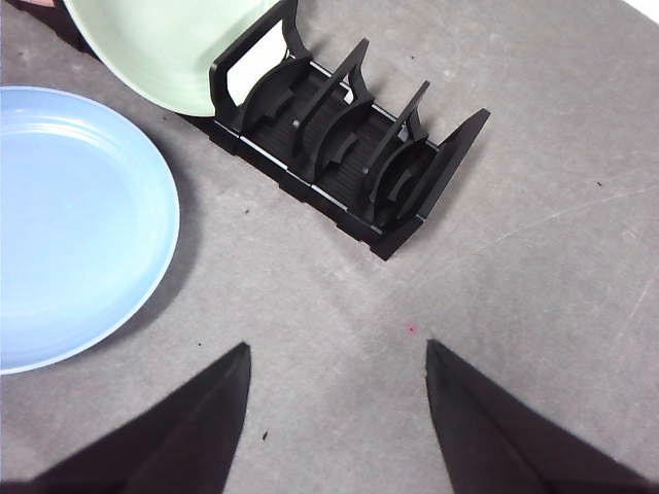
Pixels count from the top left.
The Euclidean distance from the gripper fingertips to the blue plate at pixel (72, 227) is 0.27 m.
The Euclidean distance from the gripper fingertips to the green plate at pixel (166, 46) is 0.31 m.
